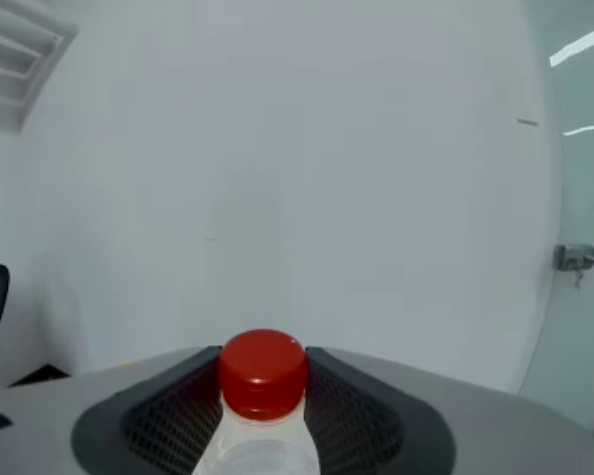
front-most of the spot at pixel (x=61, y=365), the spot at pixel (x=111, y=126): The spot at pixel (x=111, y=126)
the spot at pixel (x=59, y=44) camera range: 0.756 meters
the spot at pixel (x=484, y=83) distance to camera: 0.626 meters
